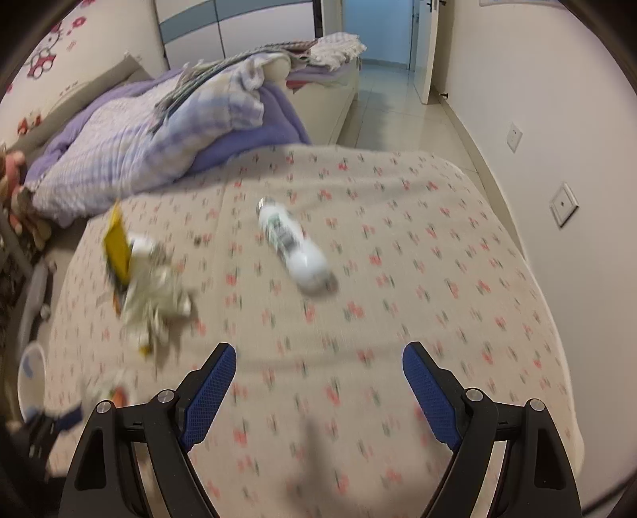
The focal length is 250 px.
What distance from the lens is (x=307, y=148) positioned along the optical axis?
32.4cm

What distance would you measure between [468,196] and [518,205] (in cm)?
53.0

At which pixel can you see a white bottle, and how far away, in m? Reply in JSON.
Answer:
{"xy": [294, 247], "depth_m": 0.223}

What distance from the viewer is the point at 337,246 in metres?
0.27

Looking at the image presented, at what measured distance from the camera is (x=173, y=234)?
0.29m

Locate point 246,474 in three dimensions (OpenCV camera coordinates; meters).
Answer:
(-0.060, 0.158, 0.149)

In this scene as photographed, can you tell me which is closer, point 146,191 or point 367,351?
point 367,351

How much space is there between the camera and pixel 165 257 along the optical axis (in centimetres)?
26.9

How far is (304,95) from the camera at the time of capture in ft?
1.38

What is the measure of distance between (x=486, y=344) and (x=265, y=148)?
0.38m

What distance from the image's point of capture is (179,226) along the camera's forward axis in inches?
11.58

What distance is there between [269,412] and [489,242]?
317 mm

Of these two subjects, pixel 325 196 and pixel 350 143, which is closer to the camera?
pixel 325 196

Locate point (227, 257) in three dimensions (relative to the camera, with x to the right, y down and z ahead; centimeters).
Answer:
(-10.3, -2.6, 26.1)

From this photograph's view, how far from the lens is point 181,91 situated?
0.790 ft

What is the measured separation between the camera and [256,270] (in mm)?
252

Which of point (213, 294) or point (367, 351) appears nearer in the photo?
point (367, 351)

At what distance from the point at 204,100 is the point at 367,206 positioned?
10.63 inches

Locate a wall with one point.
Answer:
(537,119)
